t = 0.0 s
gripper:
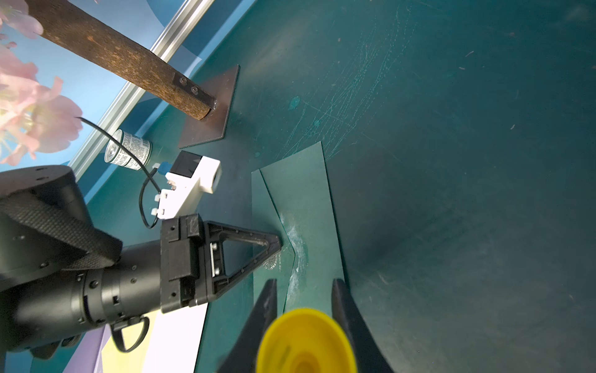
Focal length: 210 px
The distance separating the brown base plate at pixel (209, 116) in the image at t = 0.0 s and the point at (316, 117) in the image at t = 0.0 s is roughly 24.0 centimetres.
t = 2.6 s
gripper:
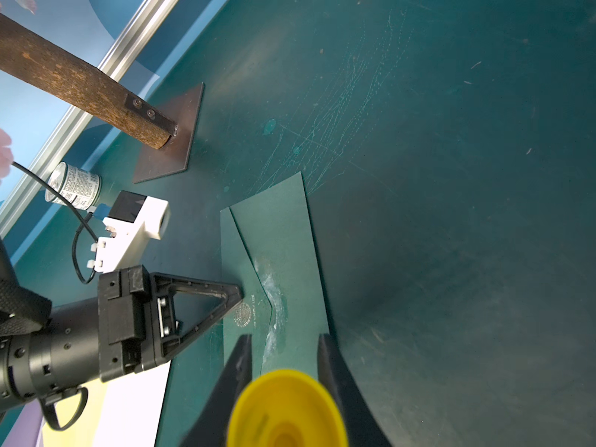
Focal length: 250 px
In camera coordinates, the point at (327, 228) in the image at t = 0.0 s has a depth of 21.9 centimetres.
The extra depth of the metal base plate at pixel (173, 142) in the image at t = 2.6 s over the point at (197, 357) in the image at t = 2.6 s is 12.3 centimetres.
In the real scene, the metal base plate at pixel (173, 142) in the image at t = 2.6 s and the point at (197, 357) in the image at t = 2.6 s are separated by 29.3 centimetres, point to point.
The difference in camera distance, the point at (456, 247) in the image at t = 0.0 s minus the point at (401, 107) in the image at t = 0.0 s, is -5.4 centimetres.
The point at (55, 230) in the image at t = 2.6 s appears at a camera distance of 52.5 centimetres.
